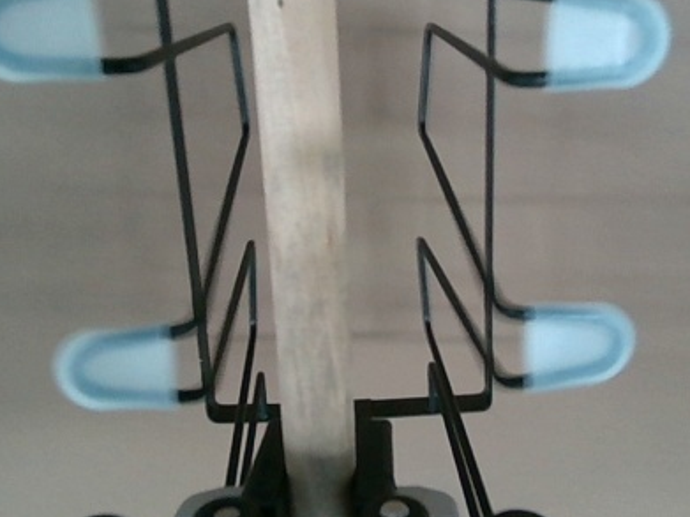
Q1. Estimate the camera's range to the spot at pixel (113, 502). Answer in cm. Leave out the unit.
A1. 50

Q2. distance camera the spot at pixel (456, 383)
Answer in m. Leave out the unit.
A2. 0.43

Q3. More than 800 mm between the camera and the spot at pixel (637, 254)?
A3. No.

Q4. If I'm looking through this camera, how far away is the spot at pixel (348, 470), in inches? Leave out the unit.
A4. 5

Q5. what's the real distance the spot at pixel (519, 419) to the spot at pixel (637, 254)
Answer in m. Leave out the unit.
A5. 0.13

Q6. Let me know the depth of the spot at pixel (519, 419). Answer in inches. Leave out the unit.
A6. 18

